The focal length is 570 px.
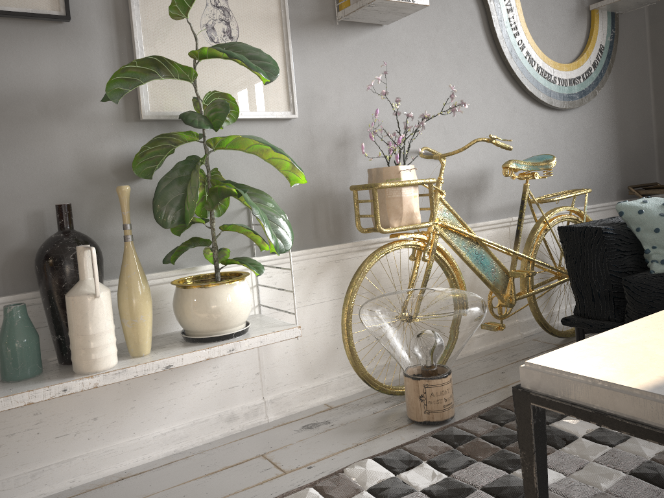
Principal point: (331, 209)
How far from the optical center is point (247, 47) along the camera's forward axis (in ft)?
5.75

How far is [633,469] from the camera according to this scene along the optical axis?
4.88ft

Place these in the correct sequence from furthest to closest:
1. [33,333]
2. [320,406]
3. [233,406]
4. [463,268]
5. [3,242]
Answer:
[463,268] > [320,406] > [233,406] > [3,242] > [33,333]

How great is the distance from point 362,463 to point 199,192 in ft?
3.24

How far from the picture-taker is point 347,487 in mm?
1537

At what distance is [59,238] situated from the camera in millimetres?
1589

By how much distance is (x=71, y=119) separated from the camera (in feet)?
5.74

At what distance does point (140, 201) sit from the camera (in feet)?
6.09

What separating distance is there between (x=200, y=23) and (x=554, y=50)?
1.99 m

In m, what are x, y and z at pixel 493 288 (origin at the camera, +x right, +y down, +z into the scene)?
(0.70, 0.34, 2.47)

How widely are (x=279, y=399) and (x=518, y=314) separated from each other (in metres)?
1.36

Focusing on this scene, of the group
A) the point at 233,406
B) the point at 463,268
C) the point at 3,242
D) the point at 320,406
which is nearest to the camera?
the point at 3,242

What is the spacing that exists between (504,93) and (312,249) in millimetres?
1347

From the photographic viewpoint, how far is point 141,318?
1.61 m

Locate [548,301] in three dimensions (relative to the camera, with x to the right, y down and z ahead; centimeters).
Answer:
(113, 48, 299)

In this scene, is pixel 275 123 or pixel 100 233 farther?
pixel 275 123

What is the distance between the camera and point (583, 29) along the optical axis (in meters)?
3.21

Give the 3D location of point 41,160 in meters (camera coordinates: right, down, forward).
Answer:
(-0.86, -0.15, 1.70)

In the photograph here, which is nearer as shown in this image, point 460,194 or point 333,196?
point 333,196

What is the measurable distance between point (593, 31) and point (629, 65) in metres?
0.44

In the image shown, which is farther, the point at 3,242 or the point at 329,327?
the point at 329,327

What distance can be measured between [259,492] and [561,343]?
1691 millimetres

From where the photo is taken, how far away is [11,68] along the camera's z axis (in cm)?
166
